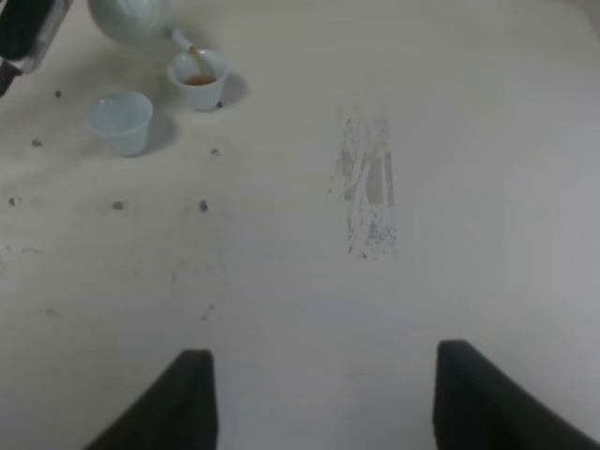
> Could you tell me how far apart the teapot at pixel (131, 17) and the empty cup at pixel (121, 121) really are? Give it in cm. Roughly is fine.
9
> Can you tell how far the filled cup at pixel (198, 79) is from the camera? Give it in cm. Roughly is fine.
54
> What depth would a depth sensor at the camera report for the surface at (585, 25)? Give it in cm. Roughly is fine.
64
